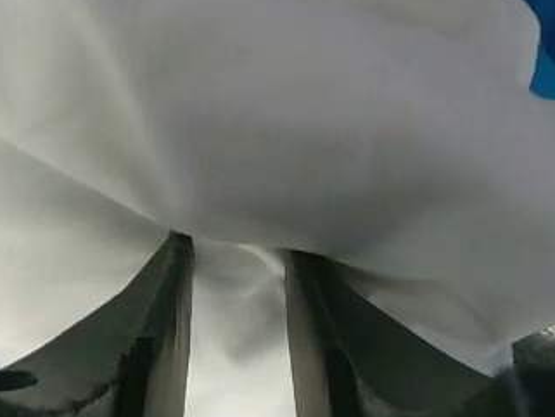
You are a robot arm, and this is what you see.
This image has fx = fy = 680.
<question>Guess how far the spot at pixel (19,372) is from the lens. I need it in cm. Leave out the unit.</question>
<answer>7.5</answer>
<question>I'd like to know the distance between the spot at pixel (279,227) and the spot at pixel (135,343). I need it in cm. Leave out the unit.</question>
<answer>4.7</answer>
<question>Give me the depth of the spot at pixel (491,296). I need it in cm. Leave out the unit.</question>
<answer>13.3</answer>
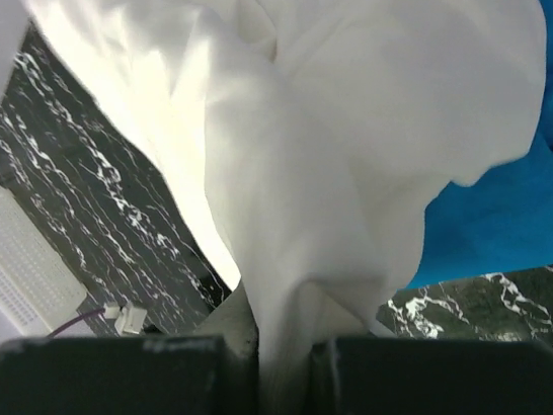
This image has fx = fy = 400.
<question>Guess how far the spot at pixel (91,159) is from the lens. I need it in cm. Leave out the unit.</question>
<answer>57.7</answer>
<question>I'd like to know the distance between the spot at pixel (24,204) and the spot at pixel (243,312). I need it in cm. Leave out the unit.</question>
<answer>87.0</answer>
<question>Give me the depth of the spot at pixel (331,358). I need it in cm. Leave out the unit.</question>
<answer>3.6</answer>
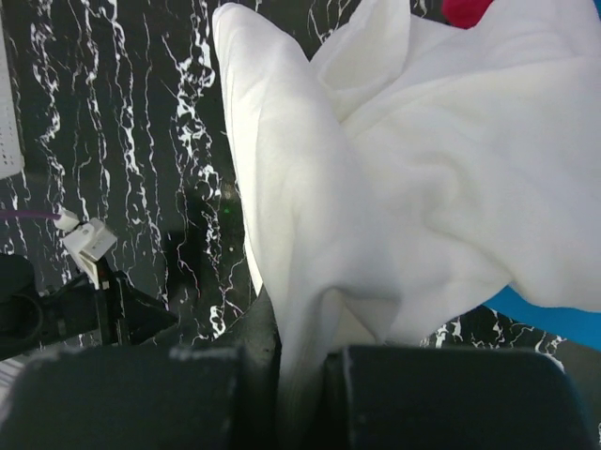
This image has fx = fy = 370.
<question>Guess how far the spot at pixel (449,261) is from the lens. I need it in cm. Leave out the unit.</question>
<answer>20.5</answer>
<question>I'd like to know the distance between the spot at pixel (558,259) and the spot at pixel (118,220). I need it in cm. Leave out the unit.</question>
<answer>53.9</answer>
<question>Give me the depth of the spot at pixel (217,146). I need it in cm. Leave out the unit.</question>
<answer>44.7</answer>
